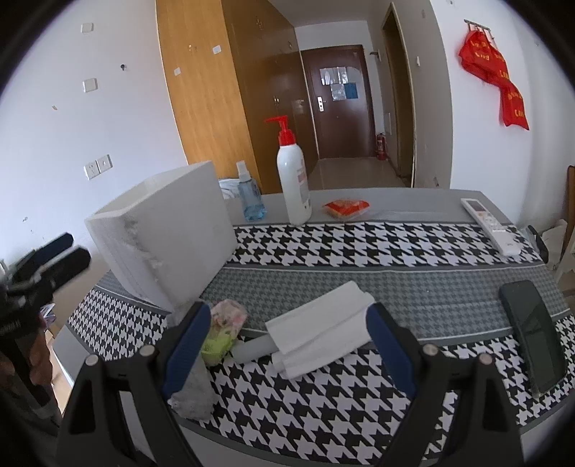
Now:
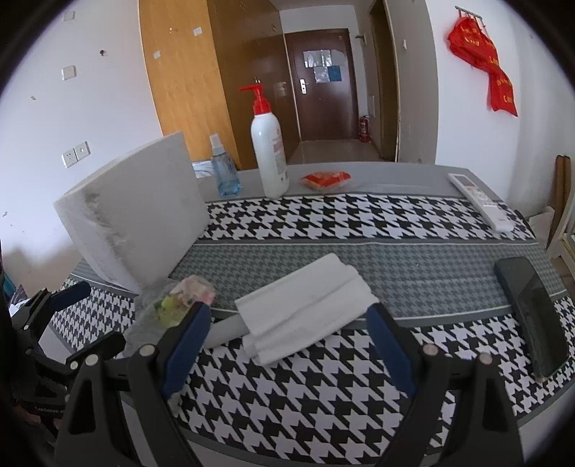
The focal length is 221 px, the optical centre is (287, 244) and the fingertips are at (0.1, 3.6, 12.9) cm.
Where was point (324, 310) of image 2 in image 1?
[344, 333]
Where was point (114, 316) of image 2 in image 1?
[145, 331]
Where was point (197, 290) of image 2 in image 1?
[230, 312]
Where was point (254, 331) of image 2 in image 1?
[282, 350]
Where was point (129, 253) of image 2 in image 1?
[165, 276]
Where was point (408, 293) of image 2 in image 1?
[418, 317]
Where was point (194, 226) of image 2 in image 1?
[223, 251]
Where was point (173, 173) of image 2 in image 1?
[205, 202]
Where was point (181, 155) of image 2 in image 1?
[212, 185]
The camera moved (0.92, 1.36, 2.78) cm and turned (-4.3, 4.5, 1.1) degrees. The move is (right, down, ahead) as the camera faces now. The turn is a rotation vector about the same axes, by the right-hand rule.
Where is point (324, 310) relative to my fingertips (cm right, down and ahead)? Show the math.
Same point in image 1: (344, 333)
Lens distortion: small
Corrected for the turn = (344, 333) rotated by (4.3, -4.5, -1.1) degrees = (326, 312)
Parallax in x = 326 - 324 = 2 px, too small to triangulate
Depth by eye ≈ 18.2 cm
Right of the camera ≈ 3.2 cm
Down from the camera ≈ 5.7 cm
From the fingertips = (right, down, depth) - fingertips = (3.2, 5.7, 18.2) - (0.1, 3.6, 12.9) = (3.1, 2.1, 5.3) cm
Would the fingertips close on that exact spot? no
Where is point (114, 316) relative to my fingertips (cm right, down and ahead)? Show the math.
Same point in image 1: (145, 331)
Lens distortion: too large to triangulate
Depth by eye ≈ 21.6 cm
Right of the camera ≈ -23.2 cm
Down from the camera ≈ 9.7 cm
From the fingertips = (right, down, depth) - fingertips = (-23.2, 9.7, 21.6) - (0.1, 3.6, 12.9) = (-23.3, 6.1, 8.7) cm
Would the fingertips close on that exact spot? no
